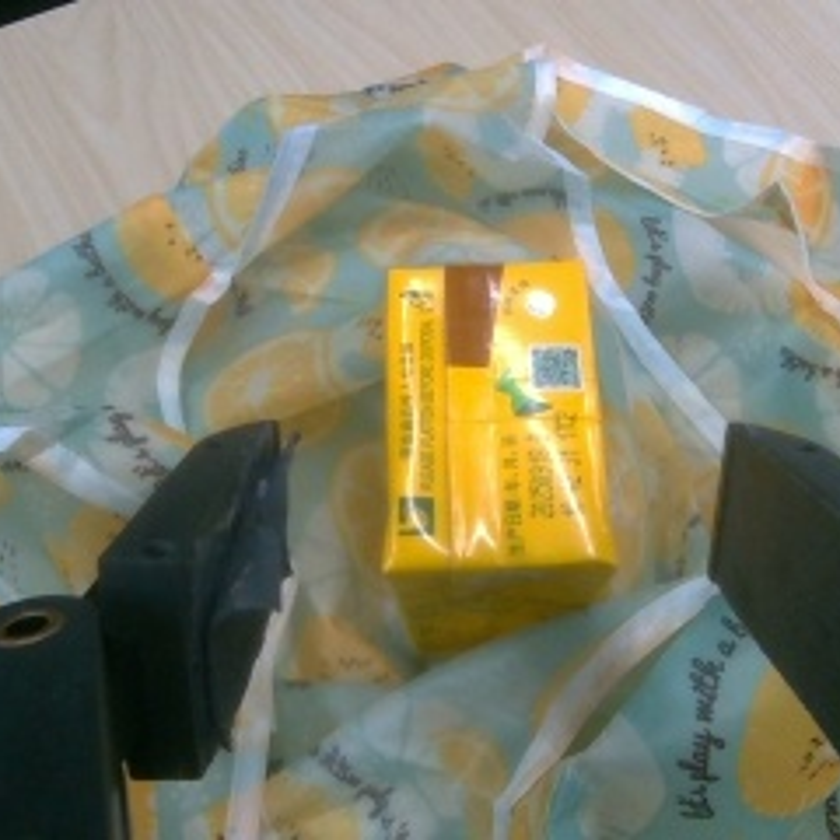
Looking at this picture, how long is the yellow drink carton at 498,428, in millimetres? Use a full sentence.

The object referred to as the yellow drink carton at 498,428 is roughly 72 mm long.

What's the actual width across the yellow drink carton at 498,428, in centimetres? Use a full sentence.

The physical width of the yellow drink carton at 498,428 comes out to 3.8 cm.

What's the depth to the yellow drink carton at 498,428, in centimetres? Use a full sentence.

From where the picture was taken, the yellow drink carton at 498,428 is about 13.5 cm away.

